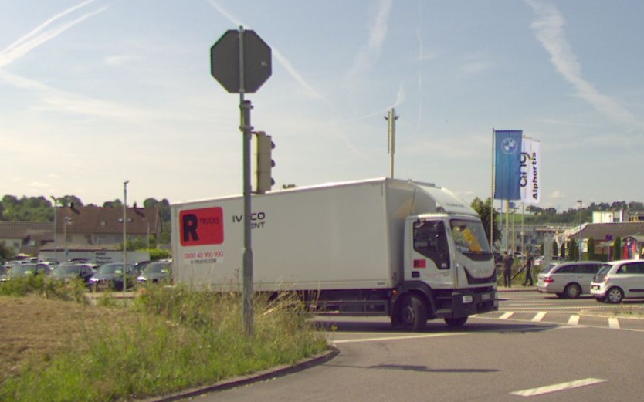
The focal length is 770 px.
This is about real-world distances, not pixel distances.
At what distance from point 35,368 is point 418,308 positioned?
1105 cm

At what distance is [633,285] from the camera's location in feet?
89.3

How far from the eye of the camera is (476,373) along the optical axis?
9.39 m

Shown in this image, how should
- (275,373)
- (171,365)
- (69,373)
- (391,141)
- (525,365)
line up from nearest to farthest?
1. (69,373)
2. (171,365)
3. (275,373)
4. (525,365)
5. (391,141)

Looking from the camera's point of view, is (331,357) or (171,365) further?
(331,357)

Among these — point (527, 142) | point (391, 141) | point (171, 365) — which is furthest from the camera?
point (391, 141)

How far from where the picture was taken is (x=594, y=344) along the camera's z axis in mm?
12643

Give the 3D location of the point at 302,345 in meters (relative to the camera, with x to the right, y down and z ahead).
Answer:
(-0.27, 2.00, 10.96)

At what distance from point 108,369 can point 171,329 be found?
13.2 feet

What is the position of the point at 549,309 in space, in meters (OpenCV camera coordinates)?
(7.53, 3.43, 24.95)

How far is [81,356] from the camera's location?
9112mm

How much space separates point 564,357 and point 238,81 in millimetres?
6132

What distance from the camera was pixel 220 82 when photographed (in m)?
11.5

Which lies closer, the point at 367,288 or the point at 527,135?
the point at 367,288

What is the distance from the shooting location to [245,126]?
1134 centimetres

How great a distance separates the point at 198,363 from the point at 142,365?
2.10 ft

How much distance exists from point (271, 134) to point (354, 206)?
740cm

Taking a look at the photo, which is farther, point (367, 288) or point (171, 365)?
point (367, 288)

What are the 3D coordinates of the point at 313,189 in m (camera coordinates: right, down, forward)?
(-0.22, -0.27, 19.37)

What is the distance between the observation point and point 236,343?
997 centimetres

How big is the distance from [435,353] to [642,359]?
10.0ft

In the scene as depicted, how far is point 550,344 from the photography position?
1285 centimetres

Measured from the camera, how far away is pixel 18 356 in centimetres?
938
